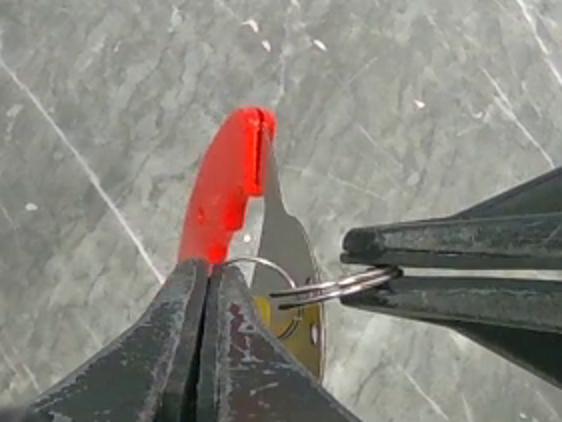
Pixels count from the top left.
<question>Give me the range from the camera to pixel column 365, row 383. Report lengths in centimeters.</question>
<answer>38.5 centimeters</answer>
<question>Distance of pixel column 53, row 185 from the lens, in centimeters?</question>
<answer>38.7 centimeters</answer>
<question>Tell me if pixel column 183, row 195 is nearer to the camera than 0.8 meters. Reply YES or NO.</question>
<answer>YES</answer>
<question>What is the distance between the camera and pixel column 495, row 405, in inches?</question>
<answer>15.6 inches</answer>
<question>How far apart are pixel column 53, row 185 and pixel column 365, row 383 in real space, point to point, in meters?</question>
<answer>0.182 meters</answer>
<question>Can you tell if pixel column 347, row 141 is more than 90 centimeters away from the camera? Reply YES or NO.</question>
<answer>NO</answer>
